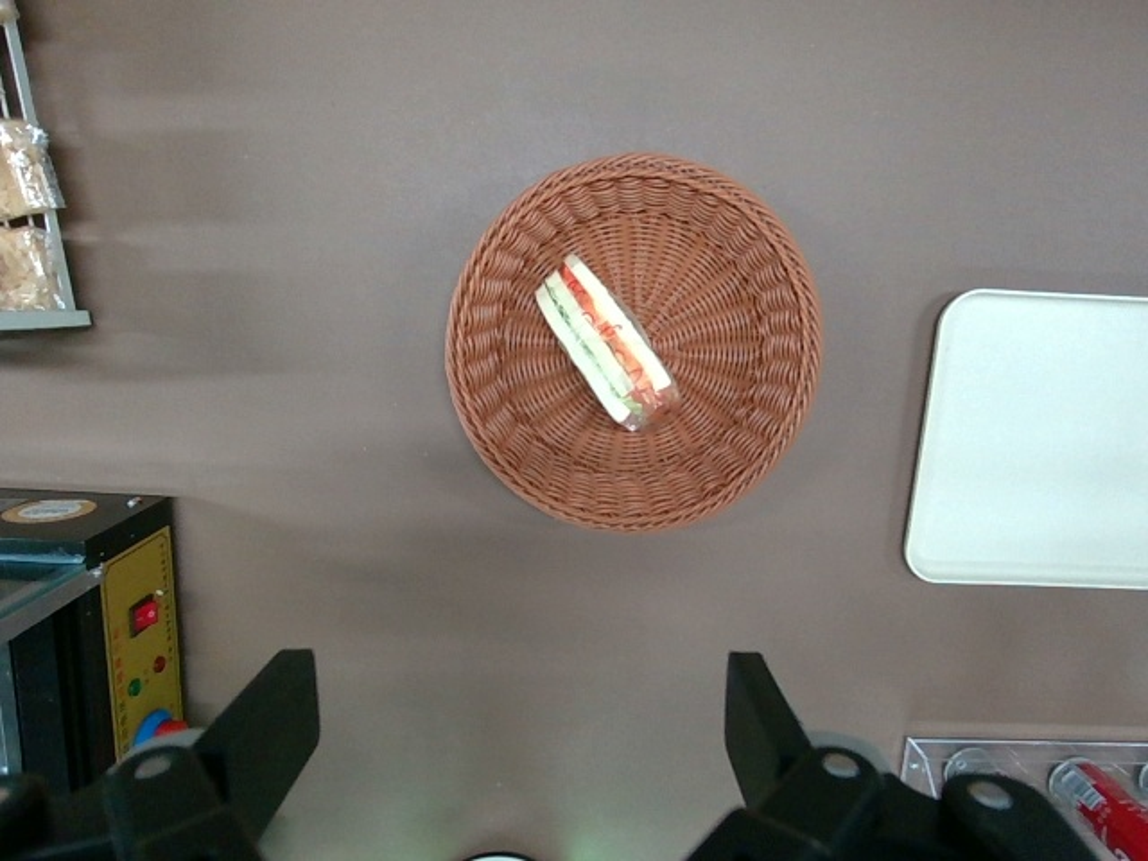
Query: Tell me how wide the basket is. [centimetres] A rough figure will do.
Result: 29 centimeters
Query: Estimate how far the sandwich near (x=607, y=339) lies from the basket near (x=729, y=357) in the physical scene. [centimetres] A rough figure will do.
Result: 14 centimeters
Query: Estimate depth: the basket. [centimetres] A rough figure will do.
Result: 59 centimeters
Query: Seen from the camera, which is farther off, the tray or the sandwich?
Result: The tray
